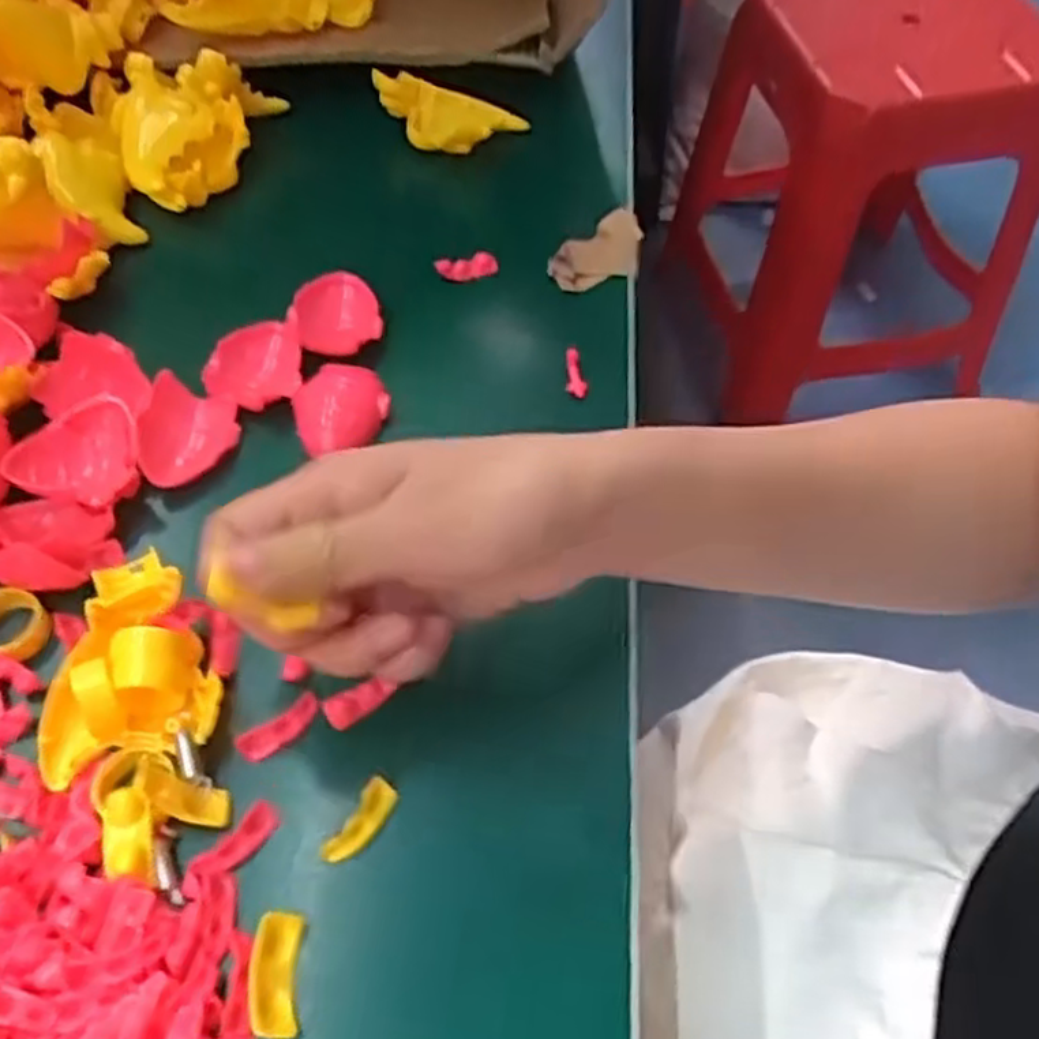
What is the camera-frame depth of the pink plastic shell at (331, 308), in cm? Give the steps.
Edges: (289, 312), (381, 312)
Real size across the line of sight ≈ 4.0 cm
Size in pixels = 381 - 289 = 92 px
Focal length ≈ 950 px
Distance from the camera = focal length × real size / size in pixels = 950 × 4.0 / 92 = 41.3 cm
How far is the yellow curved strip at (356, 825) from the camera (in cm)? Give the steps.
Edges: (389, 782), (330, 863)
Real size across the line of sight ≈ 3.2 cm
Size in pixels = √((389 - 330)² + (863 - 782)²) = 100 px
Distance from the camera = focal length × real size / size in pixels = 950 × 3.2 / 100 = 30.4 cm
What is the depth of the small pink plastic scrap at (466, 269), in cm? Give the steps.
Edges: (436, 273), (498, 261)
Real size across the line of sight ≈ 2.9 cm
Size in pixels = √((498 - 436)² + (273 - 261)²) = 63 px
Distance from the camera = focal length × real size / size in pixels = 950 × 2.9 / 63 = 43.7 cm
